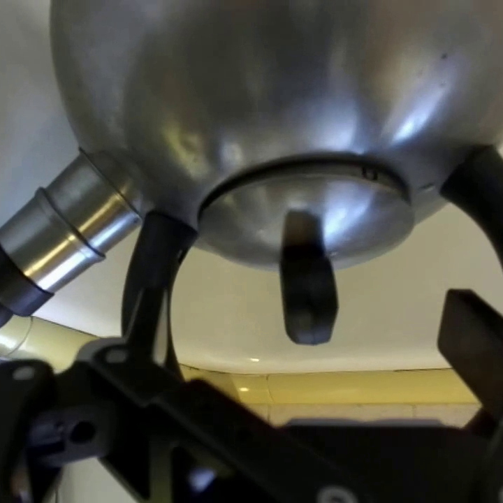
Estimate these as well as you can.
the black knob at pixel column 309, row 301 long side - 0.043 meters
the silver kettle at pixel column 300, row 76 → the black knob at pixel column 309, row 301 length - 0.067 meters
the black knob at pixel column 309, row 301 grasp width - 0.017 meters
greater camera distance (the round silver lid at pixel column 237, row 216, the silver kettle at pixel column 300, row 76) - the round silver lid
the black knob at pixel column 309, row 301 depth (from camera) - 0.160 meters
